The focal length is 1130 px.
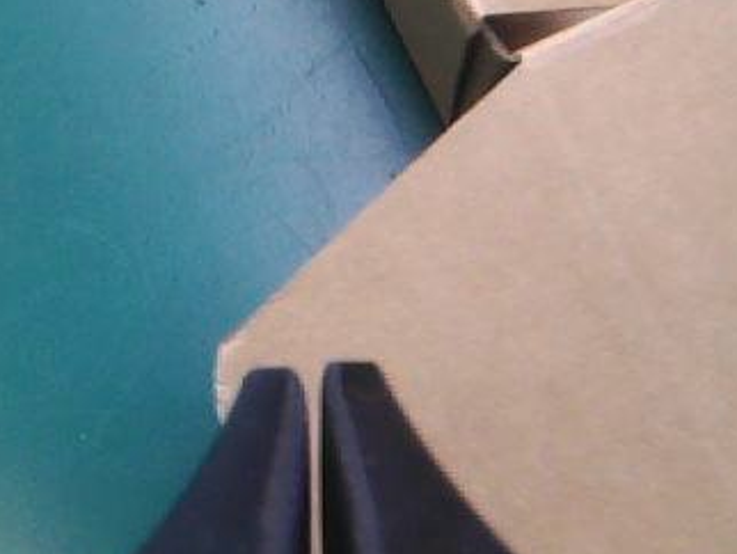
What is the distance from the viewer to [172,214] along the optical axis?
351mm

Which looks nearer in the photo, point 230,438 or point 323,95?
point 230,438

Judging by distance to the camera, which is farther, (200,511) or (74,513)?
(74,513)

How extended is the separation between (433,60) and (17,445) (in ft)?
0.552

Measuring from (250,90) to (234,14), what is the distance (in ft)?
0.089

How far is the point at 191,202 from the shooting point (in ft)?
1.152

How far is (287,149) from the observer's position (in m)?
0.353

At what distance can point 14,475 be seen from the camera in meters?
0.338

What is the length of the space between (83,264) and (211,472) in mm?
265

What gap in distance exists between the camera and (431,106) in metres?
0.355

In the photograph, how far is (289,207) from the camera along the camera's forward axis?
350 millimetres

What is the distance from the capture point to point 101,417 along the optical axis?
0.340m

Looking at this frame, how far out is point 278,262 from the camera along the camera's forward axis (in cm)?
34.6

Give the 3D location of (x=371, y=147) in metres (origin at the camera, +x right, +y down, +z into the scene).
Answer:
(0.001, -0.040, 0.353)

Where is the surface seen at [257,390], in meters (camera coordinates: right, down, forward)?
(-0.011, 0.011, 0.111)

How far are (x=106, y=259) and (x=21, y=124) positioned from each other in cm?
5.4

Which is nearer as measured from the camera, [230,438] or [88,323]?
[230,438]

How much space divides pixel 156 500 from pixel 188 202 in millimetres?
89

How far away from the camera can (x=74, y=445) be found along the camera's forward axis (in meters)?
0.338

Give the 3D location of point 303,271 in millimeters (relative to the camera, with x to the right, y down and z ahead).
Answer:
(-19, -2, 323)

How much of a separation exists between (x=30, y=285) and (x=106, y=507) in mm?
71
